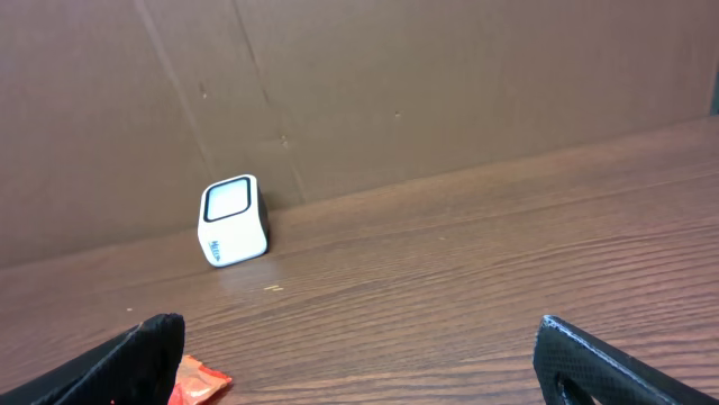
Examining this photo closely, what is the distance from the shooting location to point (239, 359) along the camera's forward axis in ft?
1.170

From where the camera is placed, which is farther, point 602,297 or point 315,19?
point 315,19

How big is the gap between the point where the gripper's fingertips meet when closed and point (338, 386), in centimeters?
23.9

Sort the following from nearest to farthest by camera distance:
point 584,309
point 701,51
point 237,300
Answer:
point 584,309 < point 237,300 < point 701,51

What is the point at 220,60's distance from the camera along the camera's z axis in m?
0.568

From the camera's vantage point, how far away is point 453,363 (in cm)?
29.3

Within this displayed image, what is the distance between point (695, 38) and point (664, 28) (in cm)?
5.0

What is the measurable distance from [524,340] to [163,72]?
24.33 inches

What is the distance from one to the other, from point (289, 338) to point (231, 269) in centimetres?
19.2

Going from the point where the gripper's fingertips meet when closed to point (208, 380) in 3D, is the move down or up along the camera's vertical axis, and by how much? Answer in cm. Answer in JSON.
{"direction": "down", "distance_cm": 12.5}

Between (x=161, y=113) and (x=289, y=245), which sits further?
(x=161, y=113)

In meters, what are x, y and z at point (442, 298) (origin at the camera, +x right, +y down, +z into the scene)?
(0.086, 0.097, 0.363)

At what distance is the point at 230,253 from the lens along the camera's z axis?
52.4cm

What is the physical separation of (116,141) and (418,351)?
2.035 feet

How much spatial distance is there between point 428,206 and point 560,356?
458mm

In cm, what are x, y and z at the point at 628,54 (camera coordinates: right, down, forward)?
(40.3, -21.6, 53.4)

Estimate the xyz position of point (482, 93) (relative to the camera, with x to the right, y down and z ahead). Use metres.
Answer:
(0.198, -0.167, 0.569)

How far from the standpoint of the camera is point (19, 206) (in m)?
0.705

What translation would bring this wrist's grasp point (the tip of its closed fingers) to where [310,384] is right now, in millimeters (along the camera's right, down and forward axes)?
(-39, 122, 215)

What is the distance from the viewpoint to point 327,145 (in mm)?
618

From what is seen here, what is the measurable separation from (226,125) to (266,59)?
0.132 metres

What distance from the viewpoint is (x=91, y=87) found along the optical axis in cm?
59.6

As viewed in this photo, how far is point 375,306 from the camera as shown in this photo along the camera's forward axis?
0.376 meters

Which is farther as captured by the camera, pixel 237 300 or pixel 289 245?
pixel 289 245

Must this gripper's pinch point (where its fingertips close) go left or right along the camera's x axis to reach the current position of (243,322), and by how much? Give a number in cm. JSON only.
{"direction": "left", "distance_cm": 12.6}

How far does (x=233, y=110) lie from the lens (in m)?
0.601

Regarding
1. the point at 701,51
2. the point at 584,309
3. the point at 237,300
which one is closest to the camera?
the point at 584,309
